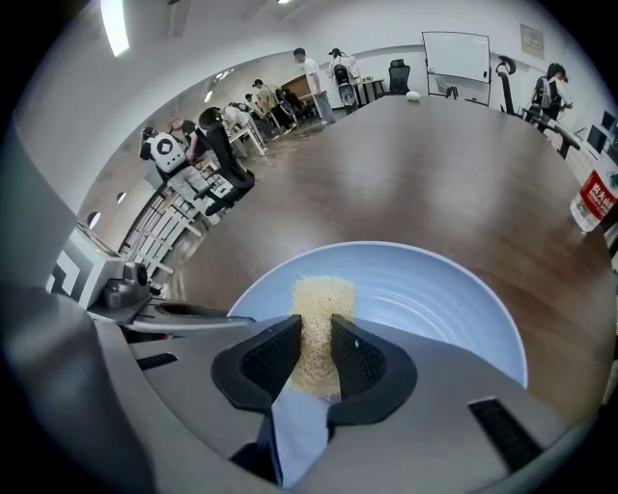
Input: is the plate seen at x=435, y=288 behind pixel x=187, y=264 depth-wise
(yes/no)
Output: no
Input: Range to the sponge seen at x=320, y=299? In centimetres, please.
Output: It's roughly 11.3 centimetres from the lens.
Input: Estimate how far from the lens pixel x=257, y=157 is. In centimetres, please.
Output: I'd estimate 295.9 centimetres.
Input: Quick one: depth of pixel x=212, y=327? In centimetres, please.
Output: I'd estimate 10.3 centimetres.
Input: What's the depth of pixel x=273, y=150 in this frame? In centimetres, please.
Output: 281.3 centimetres from the camera.
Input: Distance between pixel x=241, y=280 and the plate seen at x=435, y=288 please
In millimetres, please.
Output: About 219 millimetres apart.
